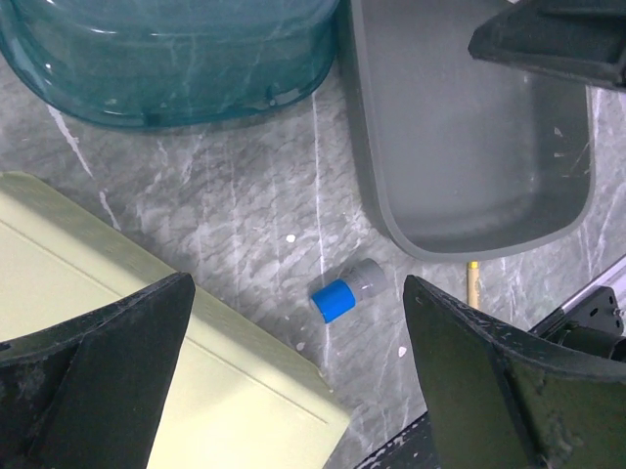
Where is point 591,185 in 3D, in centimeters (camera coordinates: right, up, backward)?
(27.9, 5.2, -37.8)

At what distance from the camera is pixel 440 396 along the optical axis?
11.1 centimetres

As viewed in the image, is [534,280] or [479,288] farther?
[534,280]

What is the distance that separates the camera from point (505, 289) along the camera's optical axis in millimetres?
423

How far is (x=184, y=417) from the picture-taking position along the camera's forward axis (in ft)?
0.724

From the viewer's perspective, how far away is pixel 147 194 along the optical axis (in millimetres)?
288

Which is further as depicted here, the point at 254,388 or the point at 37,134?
the point at 37,134

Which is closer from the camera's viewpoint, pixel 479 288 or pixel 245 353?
pixel 245 353

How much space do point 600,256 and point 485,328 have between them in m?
0.506

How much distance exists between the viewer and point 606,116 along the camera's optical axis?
0.480 meters

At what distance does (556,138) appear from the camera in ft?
1.328

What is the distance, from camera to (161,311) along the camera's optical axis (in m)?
0.114

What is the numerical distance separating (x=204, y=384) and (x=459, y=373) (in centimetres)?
16.8

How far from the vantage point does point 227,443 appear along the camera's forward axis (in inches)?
9.07

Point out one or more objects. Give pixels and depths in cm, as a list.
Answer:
- blue-capped vial [347, 291]: 32.2 cm

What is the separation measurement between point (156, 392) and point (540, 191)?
0.445 metres

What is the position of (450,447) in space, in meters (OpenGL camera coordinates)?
(0.038, -0.058, -0.104)

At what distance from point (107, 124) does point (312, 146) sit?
0.527 ft
